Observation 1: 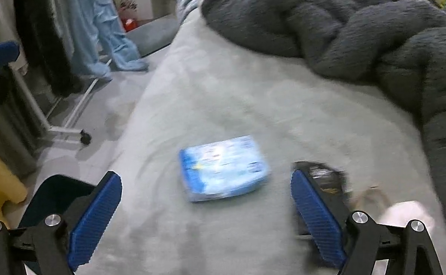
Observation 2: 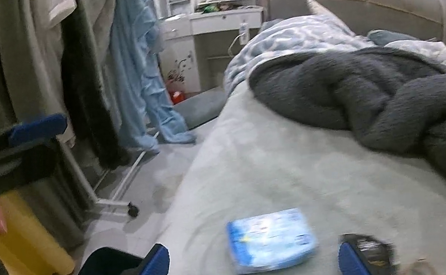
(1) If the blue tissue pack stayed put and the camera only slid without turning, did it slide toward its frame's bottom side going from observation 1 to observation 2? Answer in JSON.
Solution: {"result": "no"}
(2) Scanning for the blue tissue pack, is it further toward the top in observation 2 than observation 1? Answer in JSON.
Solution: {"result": "no"}
